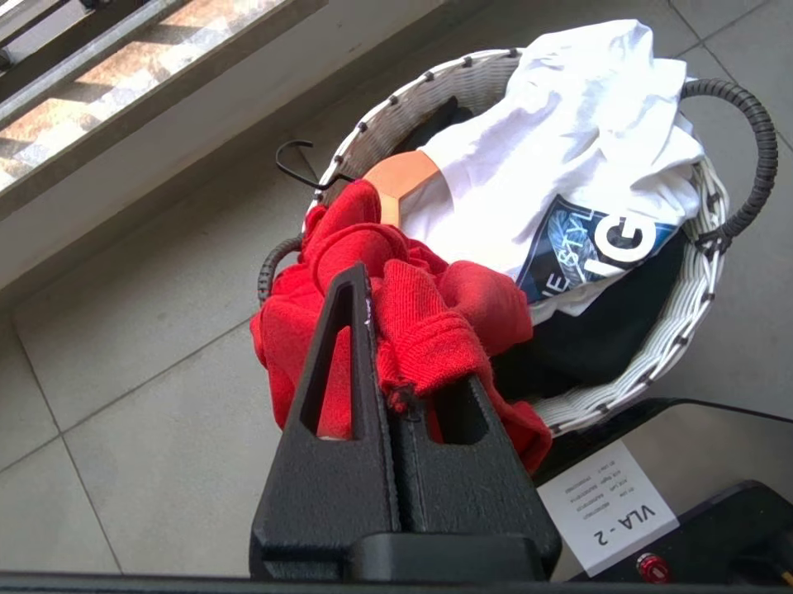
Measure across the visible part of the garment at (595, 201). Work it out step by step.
Physical size ≈ 18.2 cm
Edge pixels: (501, 101), (647, 256)
Apparent size = sqrt((647 - 501)^2 + (256 - 101)^2) = 213 px
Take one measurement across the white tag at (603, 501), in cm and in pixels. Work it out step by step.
Physical size ≈ 9.5 cm
Edge pixels: (580, 463), (634, 552)
Apparent size = sqrt((634 - 580)^2 + (552 - 463)^2) = 104 px
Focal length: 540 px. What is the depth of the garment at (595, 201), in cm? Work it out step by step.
Depth = focal length * physical size / apparent size = 540 * 18.2 / 213 = 46.1 cm
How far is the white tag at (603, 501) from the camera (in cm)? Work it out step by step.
Depth = focal length * physical size / apparent size = 540 * 9.5 / 104 = 49.3 cm
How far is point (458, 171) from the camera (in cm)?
48.7
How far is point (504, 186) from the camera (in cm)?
48.0
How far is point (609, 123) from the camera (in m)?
0.448
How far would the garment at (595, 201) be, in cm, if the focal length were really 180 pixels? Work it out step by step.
Depth = focal length * physical size / apparent size = 180 * 18.2 / 213 = 15.4 cm
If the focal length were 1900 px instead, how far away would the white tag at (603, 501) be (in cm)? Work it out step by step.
Depth = focal length * physical size / apparent size = 1900 * 9.5 / 104 = 173.6 cm
